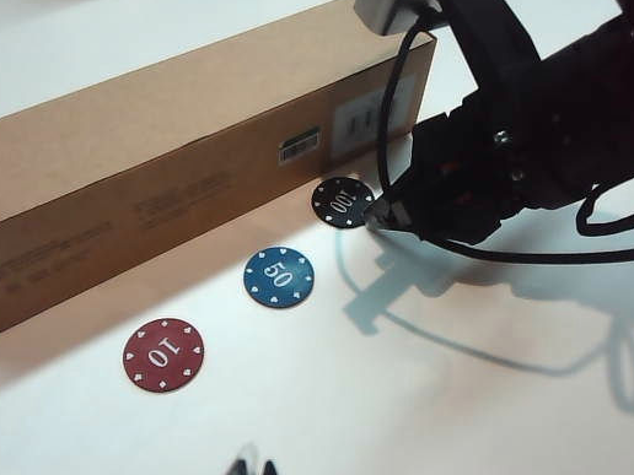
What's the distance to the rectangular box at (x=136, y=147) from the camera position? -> 10.3 inches
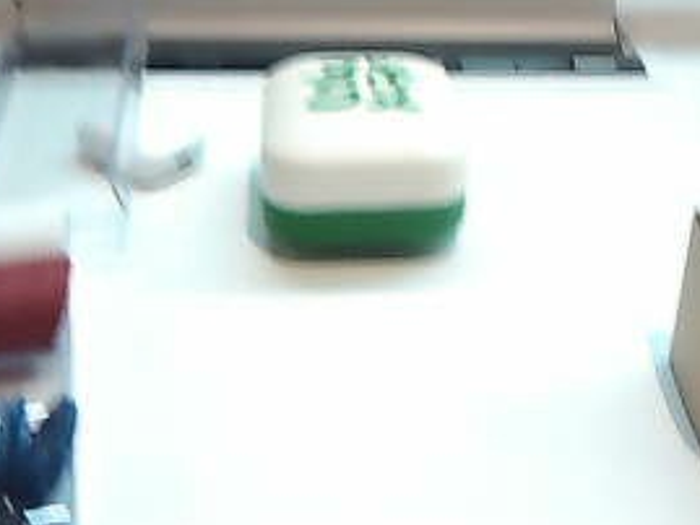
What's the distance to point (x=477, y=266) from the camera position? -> 19.6 inches
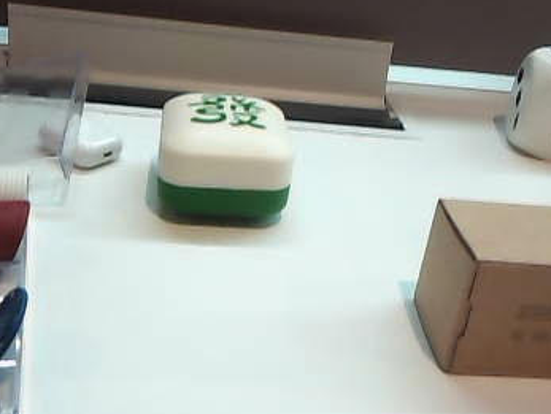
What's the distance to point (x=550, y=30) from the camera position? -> 29.4 inches
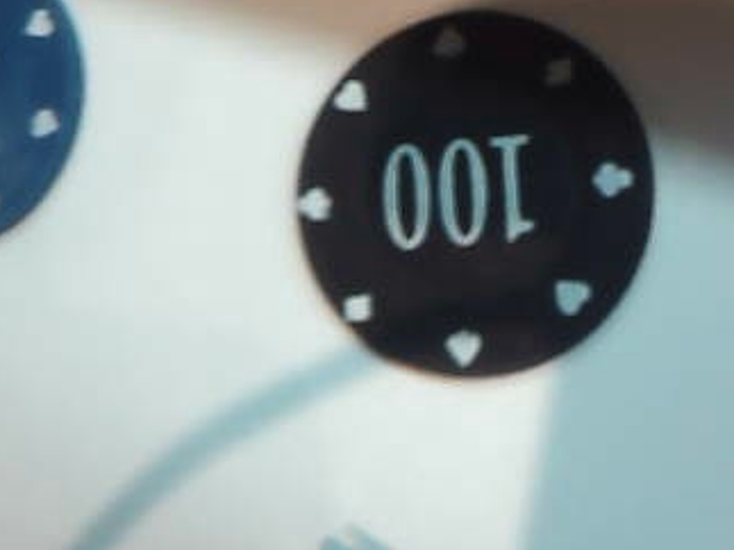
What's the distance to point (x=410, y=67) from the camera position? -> 4.4 inches
